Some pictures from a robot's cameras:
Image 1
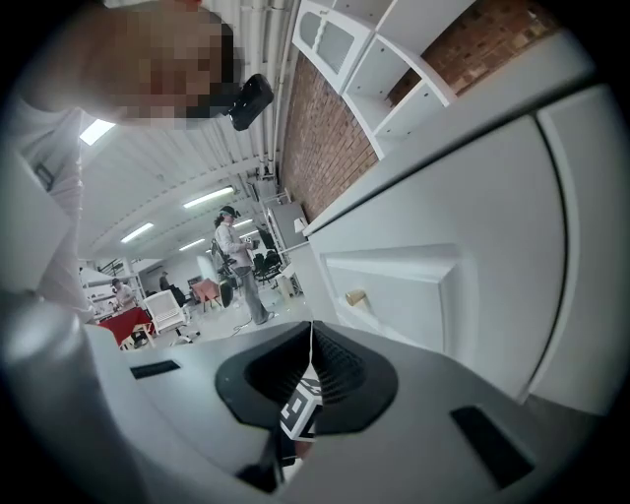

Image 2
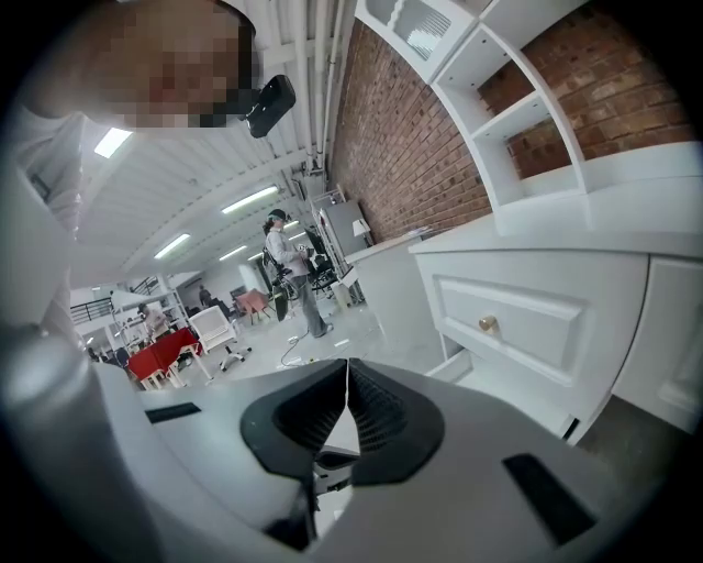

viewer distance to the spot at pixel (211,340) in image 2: 171 cm
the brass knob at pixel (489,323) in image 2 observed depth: 21 cm
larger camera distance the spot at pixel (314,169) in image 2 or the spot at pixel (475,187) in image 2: the spot at pixel (314,169) in image 2
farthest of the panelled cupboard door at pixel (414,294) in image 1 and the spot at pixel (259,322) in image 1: the spot at pixel (259,322) in image 1
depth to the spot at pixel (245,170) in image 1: 279 cm
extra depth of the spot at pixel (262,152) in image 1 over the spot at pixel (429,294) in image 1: 213 cm
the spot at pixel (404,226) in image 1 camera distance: 10 cm
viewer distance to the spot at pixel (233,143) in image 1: 213 cm
